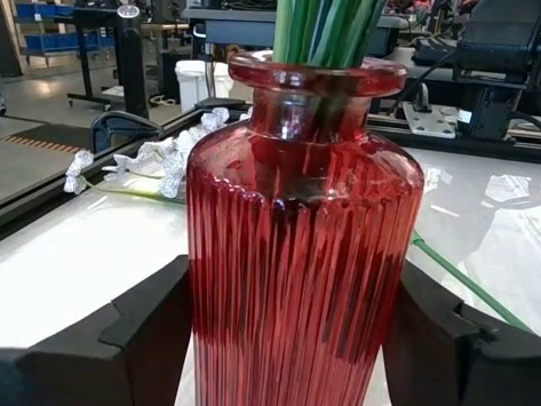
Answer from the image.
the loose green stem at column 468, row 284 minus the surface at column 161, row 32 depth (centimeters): -406.5
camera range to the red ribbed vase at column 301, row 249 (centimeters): 7.0
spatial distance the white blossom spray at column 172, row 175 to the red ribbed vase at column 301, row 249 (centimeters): 23.8
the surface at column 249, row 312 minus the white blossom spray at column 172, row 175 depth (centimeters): -21.2
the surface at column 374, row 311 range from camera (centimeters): 8.4
